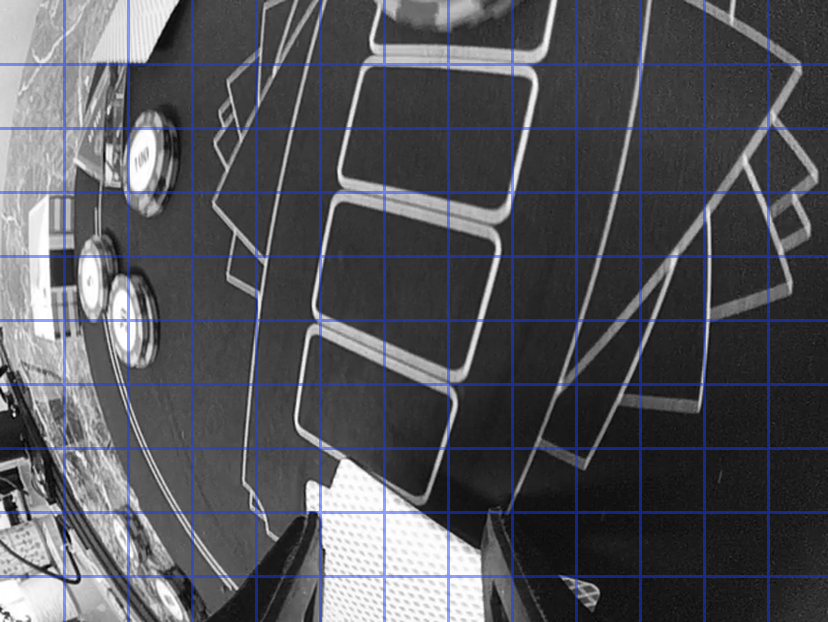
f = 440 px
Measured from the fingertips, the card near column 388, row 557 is 2.4 cm away.
